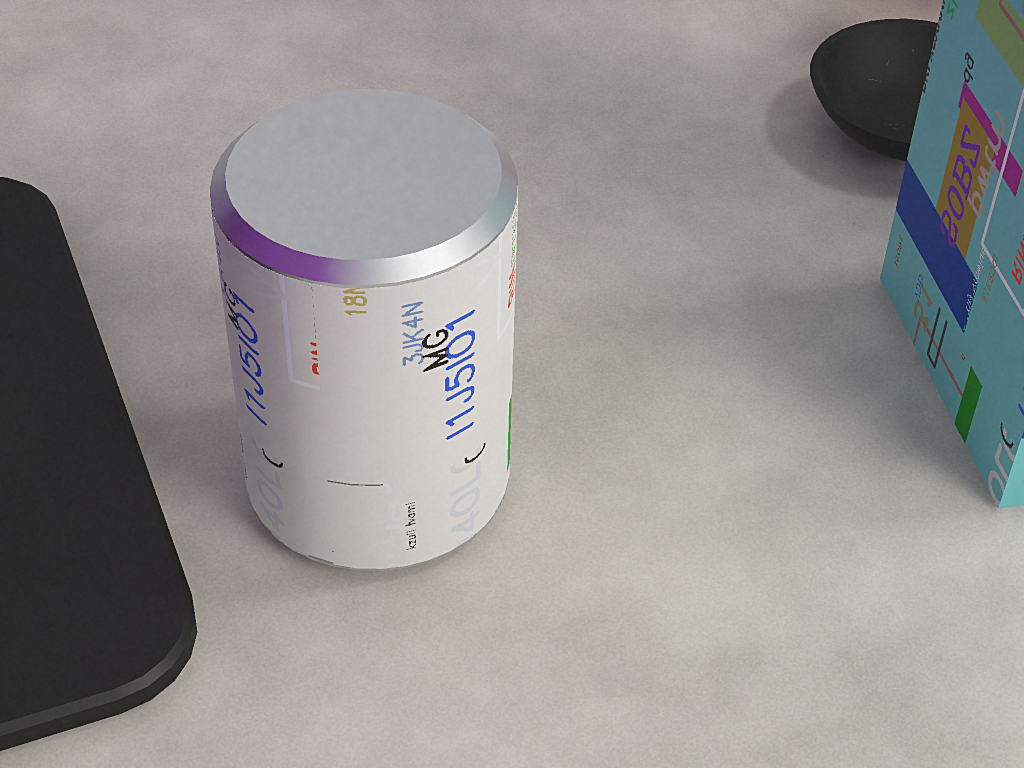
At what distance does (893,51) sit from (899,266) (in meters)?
0.123

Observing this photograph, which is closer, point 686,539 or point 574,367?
point 686,539

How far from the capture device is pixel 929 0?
0.680m

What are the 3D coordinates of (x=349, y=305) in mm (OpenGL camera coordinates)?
(-37, 18, -400)

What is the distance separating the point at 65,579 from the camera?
45.6cm

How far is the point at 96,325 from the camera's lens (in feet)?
1.730

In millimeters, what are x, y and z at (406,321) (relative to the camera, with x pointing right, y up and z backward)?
(-24, 14, -406)

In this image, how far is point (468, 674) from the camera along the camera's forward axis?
450 millimetres

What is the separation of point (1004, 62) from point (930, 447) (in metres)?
0.116

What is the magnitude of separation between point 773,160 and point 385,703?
0.845 feet

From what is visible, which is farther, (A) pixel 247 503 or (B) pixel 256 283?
(A) pixel 247 503

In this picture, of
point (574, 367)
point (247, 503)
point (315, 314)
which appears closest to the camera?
point (315, 314)

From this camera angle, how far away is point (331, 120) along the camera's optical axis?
43.3 centimetres

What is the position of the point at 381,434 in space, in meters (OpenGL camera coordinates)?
(-0.032, -0.012, -0.431)

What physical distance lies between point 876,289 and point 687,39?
0.148 metres

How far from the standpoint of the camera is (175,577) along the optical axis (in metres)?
0.457

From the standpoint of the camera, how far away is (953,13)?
1.584ft

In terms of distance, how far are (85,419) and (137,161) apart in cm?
13.2

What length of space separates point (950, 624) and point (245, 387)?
0.641ft

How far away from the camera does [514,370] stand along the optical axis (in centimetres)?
52.9

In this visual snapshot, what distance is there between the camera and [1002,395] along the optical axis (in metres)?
0.481

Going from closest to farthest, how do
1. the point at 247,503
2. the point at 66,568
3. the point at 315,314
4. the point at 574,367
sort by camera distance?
the point at 315,314
the point at 66,568
the point at 247,503
the point at 574,367
